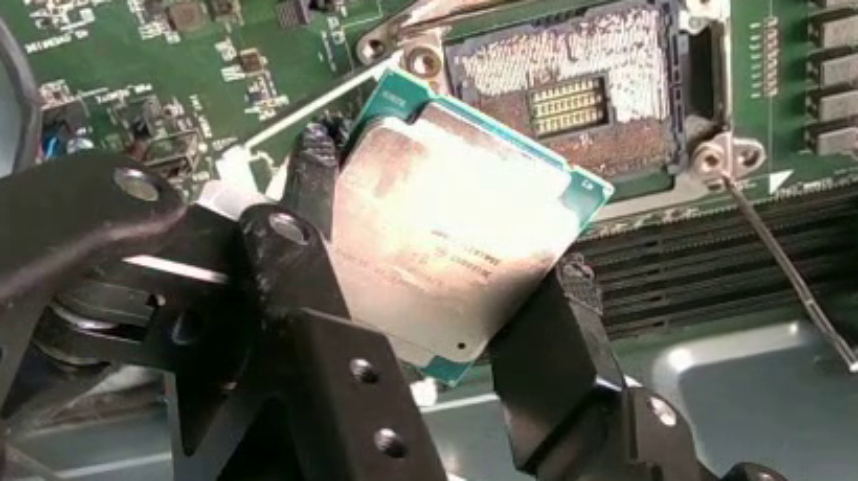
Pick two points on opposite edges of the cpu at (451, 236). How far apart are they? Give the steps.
Actual size ≈ 4.2 cm
Edge pixels: (337, 165), (534, 289)
Size in pixels = sqrt((534 - 337)^2 + (289 - 165)^2) = 233 px
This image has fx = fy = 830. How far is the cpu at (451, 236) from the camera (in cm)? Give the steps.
Depth = focal length * actual size / size in pixels = 830 * 4.2 / 233 = 15.0 cm
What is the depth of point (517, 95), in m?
0.22
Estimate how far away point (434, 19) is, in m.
0.21
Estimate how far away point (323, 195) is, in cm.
13.7
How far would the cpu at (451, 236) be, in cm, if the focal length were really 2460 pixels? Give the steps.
Depth = focal length * actual size / size in pixels = 2460 * 4.2 / 233 = 44.3 cm
